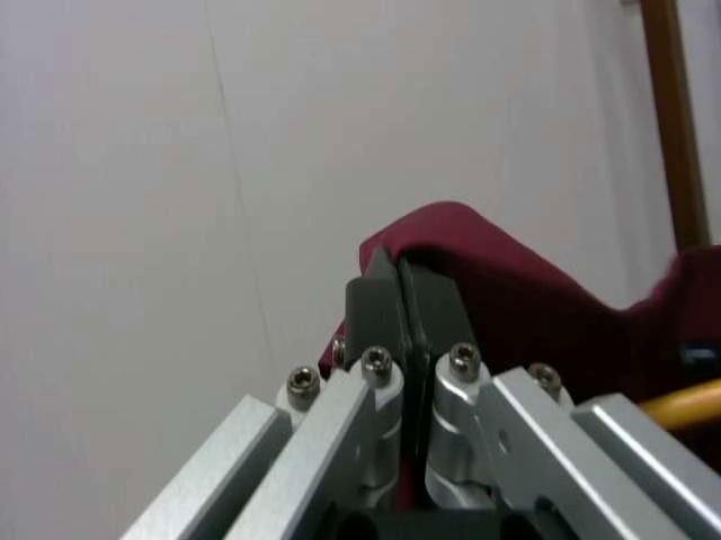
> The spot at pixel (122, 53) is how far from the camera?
~55.2 cm
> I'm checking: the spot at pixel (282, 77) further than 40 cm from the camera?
yes
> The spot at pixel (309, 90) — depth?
~61.9 cm
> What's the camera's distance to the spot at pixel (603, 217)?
~74.4 cm
